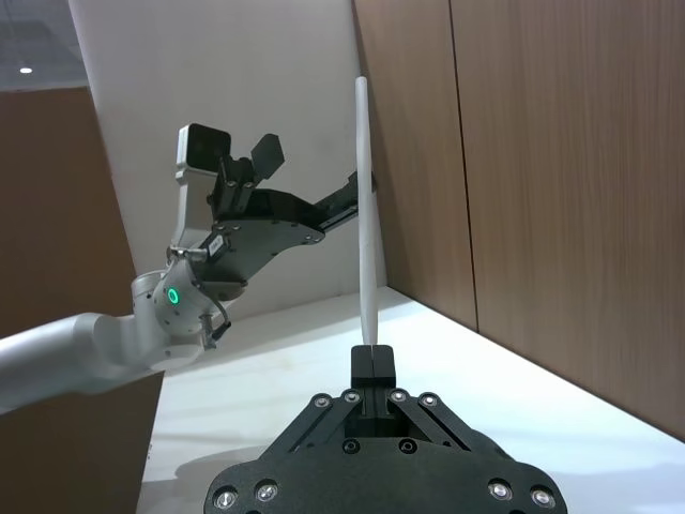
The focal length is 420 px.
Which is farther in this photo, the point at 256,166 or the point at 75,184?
the point at 75,184

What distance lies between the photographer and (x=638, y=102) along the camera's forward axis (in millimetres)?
373

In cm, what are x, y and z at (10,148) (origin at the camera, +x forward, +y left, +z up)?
(75.1, 60.3, 19.6)

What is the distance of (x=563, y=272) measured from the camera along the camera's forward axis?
0.500 meters

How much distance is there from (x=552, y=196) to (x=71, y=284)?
2.855 ft

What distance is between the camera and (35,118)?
755 mm

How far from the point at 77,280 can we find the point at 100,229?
11.2cm

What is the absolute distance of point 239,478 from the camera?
9.1 centimetres

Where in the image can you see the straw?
[364,214]

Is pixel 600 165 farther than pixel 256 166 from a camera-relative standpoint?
Yes

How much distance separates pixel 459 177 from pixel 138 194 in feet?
2.039

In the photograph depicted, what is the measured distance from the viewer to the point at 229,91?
2.810ft

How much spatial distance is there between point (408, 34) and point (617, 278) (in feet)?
1.738

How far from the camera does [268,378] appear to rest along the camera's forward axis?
0.670 m

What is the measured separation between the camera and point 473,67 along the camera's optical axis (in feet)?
1.903

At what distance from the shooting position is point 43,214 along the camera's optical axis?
2.594 ft

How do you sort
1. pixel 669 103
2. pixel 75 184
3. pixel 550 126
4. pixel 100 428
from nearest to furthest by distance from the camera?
1. pixel 669 103
2. pixel 550 126
3. pixel 75 184
4. pixel 100 428

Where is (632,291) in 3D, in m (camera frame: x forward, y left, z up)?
(0.419, -0.289, -0.035)
